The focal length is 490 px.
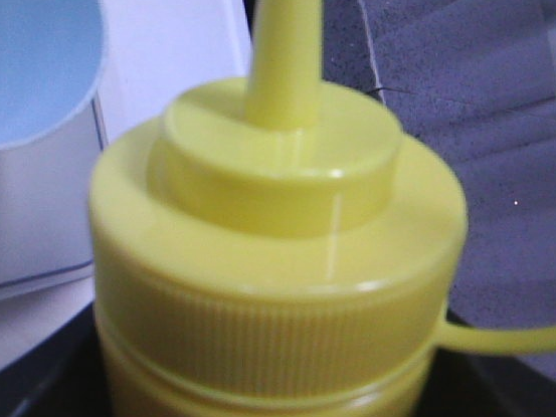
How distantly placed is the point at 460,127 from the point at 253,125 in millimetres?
375

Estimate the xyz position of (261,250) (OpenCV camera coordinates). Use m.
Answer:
(-0.002, 0.005, 0.064)

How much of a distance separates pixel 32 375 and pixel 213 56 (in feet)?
0.967

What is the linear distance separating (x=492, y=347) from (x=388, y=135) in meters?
0.035

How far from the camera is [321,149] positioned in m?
0.069

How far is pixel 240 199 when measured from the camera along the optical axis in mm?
64

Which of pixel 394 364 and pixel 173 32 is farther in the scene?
pixel 173 32

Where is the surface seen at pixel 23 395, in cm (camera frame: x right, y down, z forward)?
(-3.5, 2.5, 6.8)

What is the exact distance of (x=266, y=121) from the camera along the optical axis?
0.071 meters

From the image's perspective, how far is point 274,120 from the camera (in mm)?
70

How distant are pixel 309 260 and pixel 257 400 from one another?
2.0cm

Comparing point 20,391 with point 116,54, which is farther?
point 116,54

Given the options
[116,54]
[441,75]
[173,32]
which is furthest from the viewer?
[441,75]

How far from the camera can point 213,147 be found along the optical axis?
0.067 metres

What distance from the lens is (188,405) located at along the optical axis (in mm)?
68

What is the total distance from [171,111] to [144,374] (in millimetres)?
39

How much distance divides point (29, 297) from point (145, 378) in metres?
0.154

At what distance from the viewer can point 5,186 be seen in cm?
18.4

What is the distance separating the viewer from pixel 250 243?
65mm

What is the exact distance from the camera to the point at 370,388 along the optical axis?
7.0cm

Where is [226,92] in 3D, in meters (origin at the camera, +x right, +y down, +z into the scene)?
(-0.008, -0.019, 0.079)

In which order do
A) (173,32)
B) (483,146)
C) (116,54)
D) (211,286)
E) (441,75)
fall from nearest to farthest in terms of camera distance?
(211,286), (116,54), (173,32), (441,75), (483,146)

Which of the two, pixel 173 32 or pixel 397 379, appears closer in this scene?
pixel 397 379
